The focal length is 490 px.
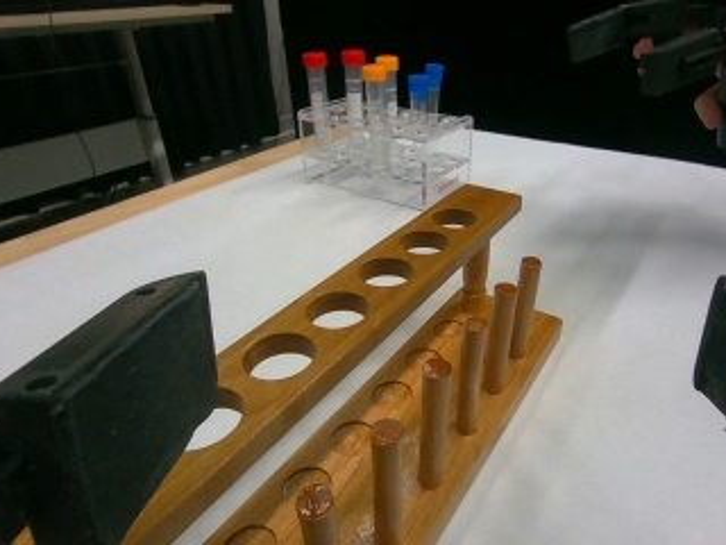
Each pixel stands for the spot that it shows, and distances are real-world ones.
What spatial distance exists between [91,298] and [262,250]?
12.2 cm

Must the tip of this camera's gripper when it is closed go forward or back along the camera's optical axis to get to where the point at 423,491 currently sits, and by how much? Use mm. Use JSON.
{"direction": "forward", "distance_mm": 78}

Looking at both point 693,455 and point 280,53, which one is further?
point 280,53

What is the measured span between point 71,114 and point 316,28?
1.150 meters

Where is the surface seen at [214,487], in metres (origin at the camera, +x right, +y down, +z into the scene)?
(-0.036, 0.053, 0.125)

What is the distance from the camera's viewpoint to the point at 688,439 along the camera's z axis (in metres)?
0.218

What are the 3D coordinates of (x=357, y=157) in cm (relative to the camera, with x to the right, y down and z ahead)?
(-0.5, -11.3, 48.7)

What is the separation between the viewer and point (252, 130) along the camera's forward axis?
2.775m

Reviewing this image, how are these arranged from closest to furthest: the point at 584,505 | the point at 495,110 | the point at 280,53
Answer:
the point at 584,505 → the point at 495,110 → the point at 280,53

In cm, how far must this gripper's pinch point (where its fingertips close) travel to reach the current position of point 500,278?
25.0

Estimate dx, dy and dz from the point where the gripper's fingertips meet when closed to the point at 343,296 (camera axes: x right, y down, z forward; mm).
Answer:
(-27, 1, 77)

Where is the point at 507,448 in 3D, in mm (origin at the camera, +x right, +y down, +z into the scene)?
(67, 82, 224)

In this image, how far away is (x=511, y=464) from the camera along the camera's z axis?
0.710ft

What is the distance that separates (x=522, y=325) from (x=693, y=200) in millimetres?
325

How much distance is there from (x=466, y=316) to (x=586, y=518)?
0.397ft

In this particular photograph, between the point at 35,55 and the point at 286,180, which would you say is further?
the point at 35,55

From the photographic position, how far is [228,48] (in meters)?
2.518

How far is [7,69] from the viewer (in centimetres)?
179.3

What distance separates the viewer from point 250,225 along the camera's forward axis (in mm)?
447

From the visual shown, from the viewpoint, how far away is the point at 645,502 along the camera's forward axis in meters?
0.194

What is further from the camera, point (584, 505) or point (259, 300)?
point (259, 300)

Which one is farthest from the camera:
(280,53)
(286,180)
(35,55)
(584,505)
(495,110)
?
(280,53)

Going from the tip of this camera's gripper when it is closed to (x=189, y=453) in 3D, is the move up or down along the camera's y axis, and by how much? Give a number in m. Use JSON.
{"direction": "down", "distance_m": 0.038}

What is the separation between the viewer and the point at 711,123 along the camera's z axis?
0.335 metres

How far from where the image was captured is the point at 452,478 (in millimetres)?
195

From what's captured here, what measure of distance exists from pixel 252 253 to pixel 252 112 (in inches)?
100.02

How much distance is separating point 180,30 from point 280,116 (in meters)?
0.747
